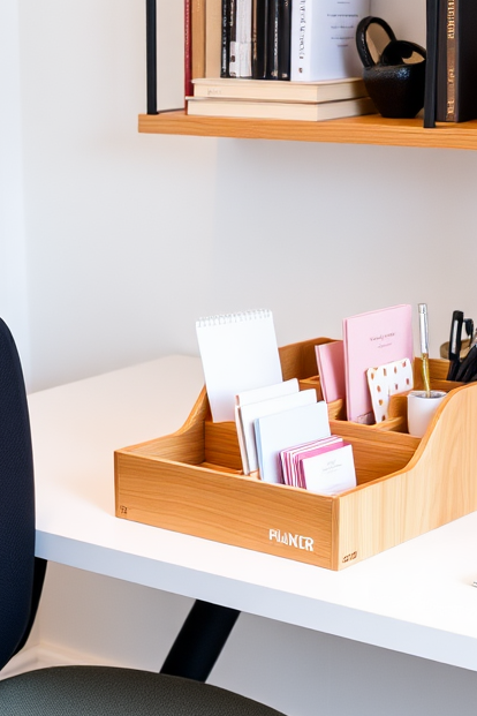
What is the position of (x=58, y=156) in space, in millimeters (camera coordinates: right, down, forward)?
(-308, -344, 2482)

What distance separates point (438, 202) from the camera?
209 cm

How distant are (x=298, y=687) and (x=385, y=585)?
40.2 inches

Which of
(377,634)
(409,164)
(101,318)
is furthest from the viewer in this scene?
(101,318)

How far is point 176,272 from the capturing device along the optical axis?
237cm

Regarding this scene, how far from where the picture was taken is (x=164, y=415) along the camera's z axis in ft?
6.56

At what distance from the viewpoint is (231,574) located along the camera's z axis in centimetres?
143

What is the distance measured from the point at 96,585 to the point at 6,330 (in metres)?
1.11

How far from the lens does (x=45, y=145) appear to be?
8.18 feet

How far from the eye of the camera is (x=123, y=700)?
1.63 meters

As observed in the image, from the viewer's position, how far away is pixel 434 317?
2104 millimetres

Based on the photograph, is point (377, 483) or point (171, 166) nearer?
point (377, 483)

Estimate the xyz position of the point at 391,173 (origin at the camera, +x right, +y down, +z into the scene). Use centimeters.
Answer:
(22, -27, 212)

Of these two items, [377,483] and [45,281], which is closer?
[377,483]

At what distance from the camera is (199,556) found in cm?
147

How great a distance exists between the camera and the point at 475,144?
178 centimetres

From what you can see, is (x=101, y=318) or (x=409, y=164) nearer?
(x=409, y=164)

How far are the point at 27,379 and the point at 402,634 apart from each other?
143 centimetres

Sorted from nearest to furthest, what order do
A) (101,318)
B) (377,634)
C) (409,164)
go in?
(377,634) → (409,164) → (101,318)

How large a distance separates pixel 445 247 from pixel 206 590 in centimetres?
83

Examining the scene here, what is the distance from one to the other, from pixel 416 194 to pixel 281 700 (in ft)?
2.84

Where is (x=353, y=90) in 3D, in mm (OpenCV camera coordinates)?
(155, -362, 1988)

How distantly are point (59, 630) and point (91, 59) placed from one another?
1033mm
